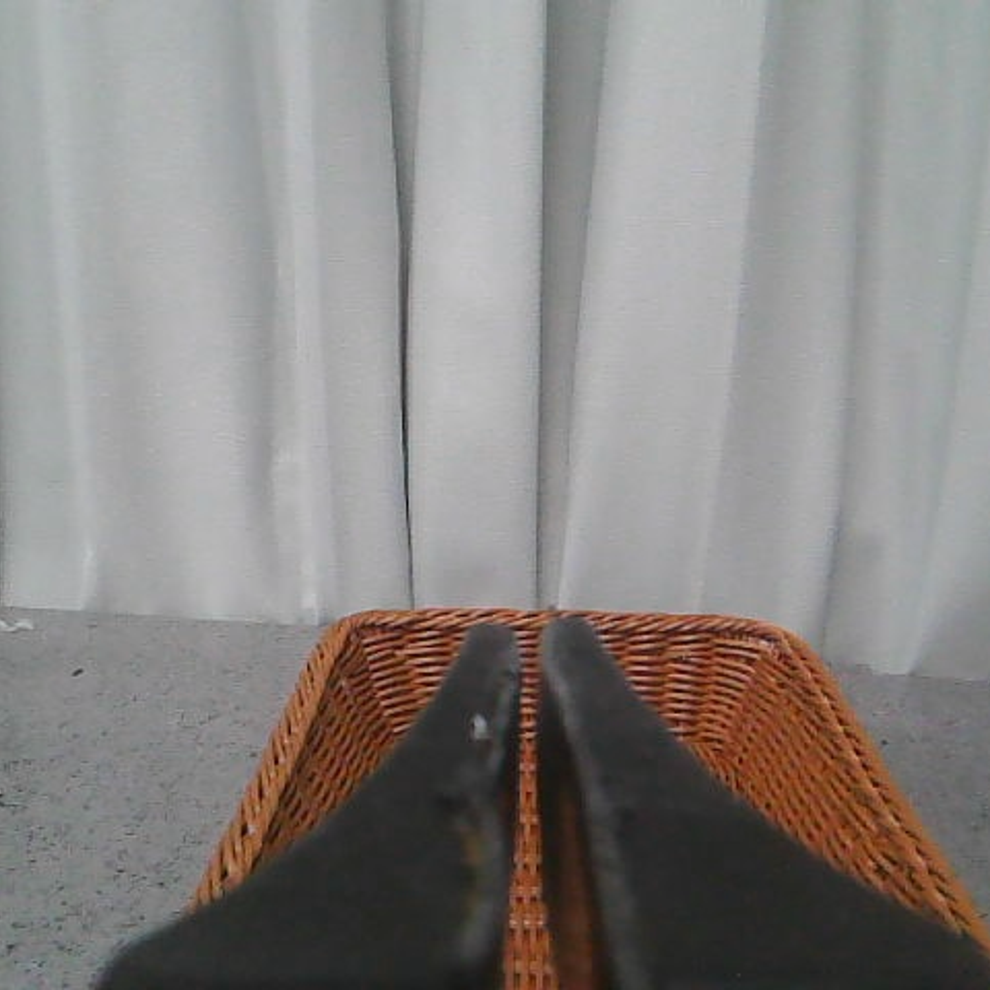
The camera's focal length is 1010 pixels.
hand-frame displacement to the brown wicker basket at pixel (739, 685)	Right: 4.5 in / down: 8.7 in / forward: 13.7 in.
